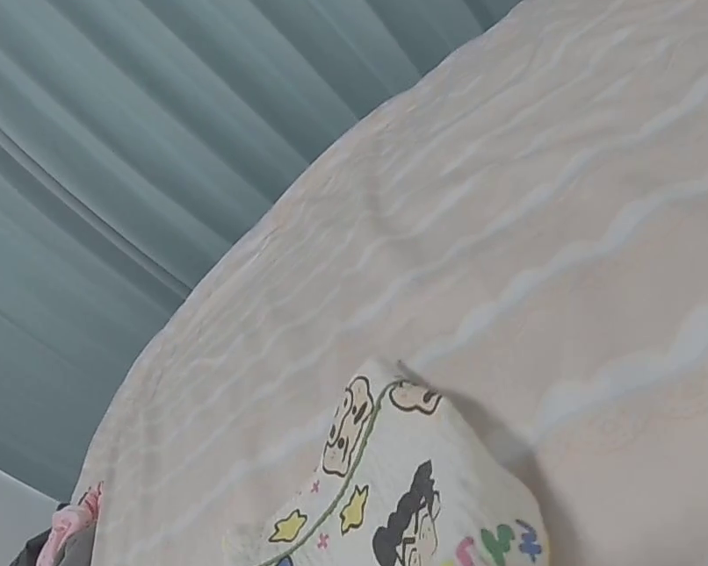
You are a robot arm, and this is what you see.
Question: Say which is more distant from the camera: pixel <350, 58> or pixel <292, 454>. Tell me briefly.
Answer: pixel <350, 58>

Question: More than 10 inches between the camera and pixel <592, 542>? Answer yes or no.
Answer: no

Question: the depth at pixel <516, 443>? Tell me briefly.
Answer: Depth: 5.7 inches.

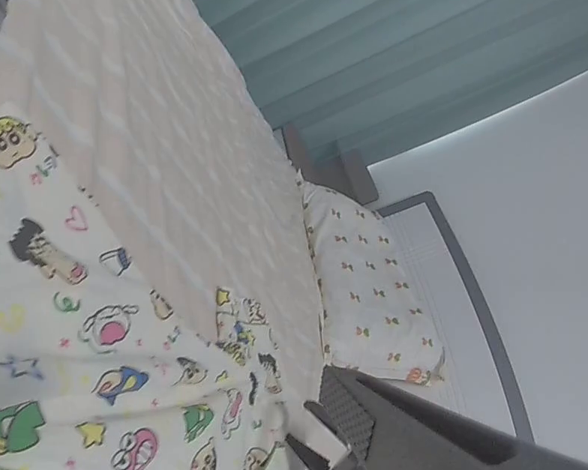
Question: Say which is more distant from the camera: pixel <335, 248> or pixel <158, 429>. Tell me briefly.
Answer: pixel <335, 248>

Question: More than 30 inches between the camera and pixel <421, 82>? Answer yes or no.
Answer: yes

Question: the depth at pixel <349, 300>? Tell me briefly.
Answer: Depth: 43.3 inches.

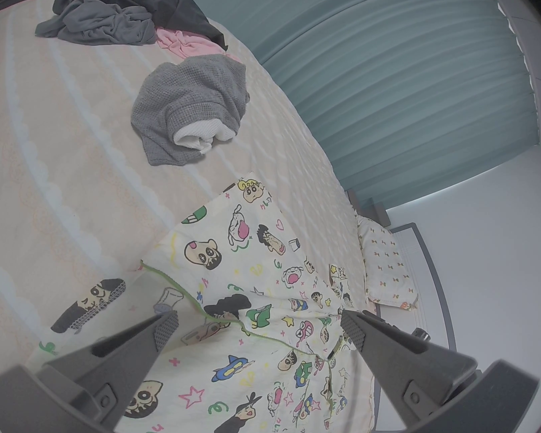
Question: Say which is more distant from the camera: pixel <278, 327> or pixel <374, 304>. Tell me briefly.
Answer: pixel <374, 304>

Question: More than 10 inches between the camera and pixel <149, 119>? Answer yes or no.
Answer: no

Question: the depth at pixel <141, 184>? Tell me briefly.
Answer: Depth: 6.2 inches.

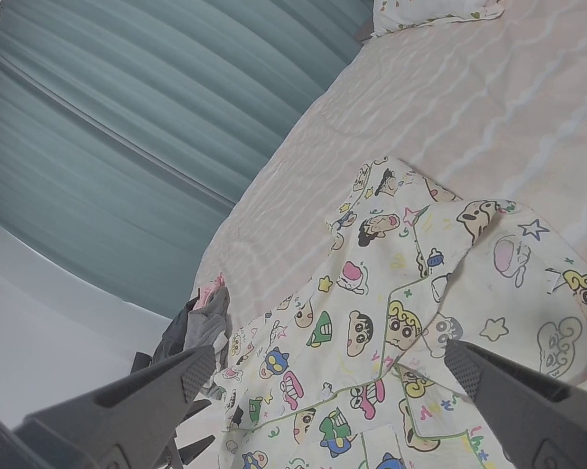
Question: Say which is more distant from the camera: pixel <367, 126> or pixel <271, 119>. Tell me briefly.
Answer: pixel <271, 119>

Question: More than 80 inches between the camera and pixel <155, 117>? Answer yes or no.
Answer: no

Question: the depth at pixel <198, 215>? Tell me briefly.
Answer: Depth: 69.3 inches.

